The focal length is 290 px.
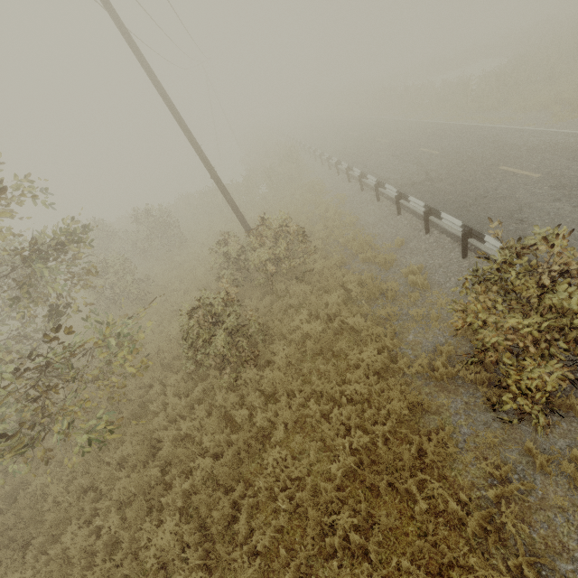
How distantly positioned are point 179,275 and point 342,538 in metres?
12.4

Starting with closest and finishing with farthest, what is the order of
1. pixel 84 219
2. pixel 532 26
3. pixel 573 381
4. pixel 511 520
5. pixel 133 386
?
1. pixel 511 520
2. pixel 573 381
3. pixel 133 386
4. pixel 532 26
5. pixel 84 219

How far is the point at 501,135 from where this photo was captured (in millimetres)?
13875

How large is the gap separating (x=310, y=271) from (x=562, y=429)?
289 inches

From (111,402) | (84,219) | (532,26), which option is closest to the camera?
(111,402)

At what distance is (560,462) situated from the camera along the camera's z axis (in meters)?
4.28

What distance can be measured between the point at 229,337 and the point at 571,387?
278 inches

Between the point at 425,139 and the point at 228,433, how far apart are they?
18703 mm

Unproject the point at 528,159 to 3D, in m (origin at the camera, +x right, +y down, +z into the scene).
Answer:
(9.15, -4.95, 11.03)

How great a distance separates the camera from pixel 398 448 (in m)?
5.39

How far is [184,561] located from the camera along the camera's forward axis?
5.20m

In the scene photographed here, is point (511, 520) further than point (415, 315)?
No

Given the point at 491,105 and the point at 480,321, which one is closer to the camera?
the point at 480,321

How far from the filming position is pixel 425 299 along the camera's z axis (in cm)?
775

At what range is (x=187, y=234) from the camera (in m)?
19.5

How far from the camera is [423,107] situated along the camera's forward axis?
2469cm

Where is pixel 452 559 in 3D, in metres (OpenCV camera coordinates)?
(2.27, 3.77, 4.02)

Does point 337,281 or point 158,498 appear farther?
point 337,281

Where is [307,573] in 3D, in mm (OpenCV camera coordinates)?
(288, 4425, 4488)
